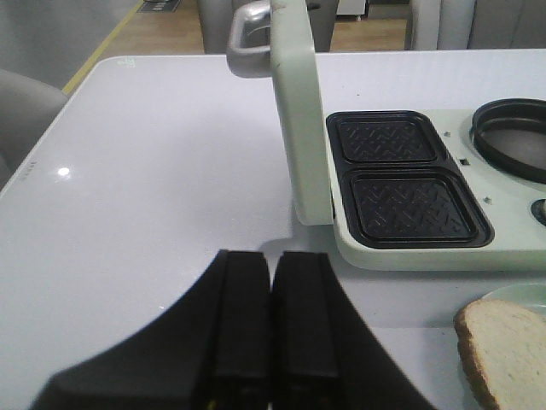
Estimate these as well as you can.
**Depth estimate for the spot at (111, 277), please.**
44.7 cm

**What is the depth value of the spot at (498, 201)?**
43.9 cm

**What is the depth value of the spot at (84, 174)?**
58.4 cm

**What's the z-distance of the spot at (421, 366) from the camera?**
36.9 cm

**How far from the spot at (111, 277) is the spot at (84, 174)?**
19.8 cm

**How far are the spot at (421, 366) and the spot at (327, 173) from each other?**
19.2 cm

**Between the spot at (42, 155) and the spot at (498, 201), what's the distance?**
60.6 cm

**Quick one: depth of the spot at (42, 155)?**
62.1 cm

